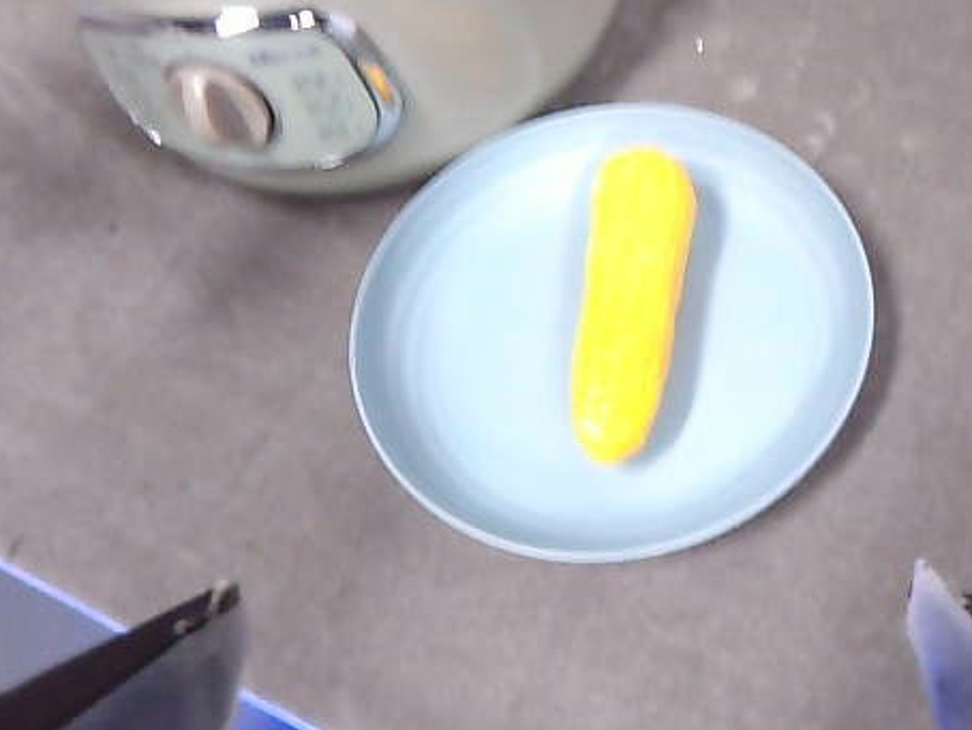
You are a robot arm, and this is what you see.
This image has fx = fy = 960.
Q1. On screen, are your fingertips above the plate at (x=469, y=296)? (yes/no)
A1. no

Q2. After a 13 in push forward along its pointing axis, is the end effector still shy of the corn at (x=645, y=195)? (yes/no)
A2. no

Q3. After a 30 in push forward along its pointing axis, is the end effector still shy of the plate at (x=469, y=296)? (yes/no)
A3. no

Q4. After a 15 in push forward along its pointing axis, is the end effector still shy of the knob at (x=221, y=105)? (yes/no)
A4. no

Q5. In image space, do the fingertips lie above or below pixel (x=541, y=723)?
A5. above

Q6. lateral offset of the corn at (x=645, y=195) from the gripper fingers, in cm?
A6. right 2.2 cm

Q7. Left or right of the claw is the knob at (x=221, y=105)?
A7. left

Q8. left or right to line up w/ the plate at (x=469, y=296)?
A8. left

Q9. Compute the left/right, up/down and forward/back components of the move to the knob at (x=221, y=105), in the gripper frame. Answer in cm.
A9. left 13.6 cm; up 5.2 cm; forward 26.6 cm

